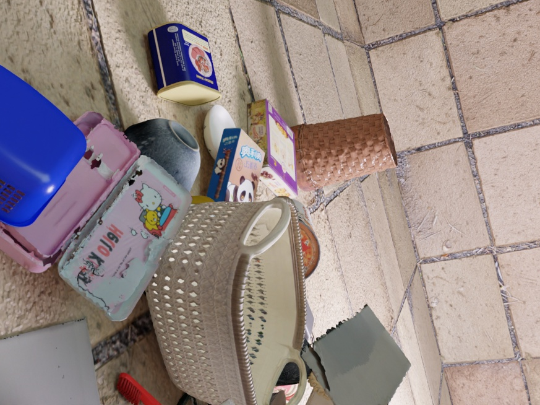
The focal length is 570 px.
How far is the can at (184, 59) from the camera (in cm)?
80.1
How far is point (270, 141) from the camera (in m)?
1.065
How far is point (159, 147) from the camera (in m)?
0.648
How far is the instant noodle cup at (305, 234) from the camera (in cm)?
94.6
